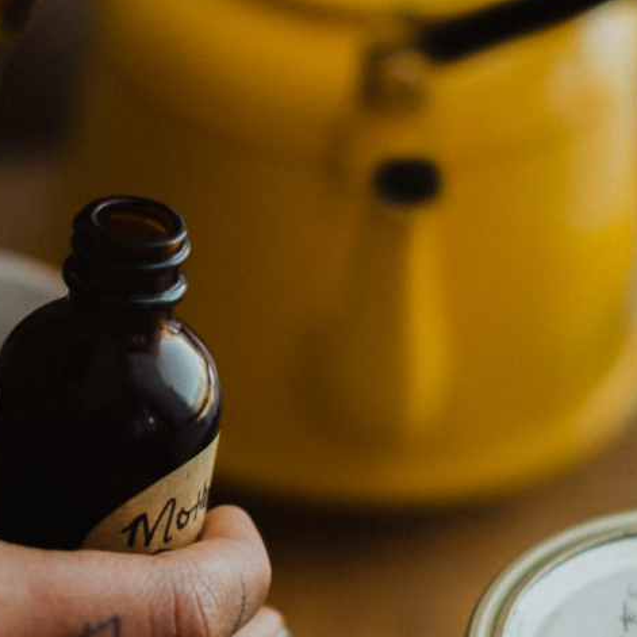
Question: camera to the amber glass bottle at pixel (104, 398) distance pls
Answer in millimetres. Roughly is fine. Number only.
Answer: 324

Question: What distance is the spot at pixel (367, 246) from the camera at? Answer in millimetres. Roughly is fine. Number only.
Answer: 449

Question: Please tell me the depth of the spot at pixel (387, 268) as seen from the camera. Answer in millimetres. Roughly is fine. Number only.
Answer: 447

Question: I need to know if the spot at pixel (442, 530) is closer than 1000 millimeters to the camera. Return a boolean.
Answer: True

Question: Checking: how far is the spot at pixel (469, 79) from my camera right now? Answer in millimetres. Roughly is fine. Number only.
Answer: 453

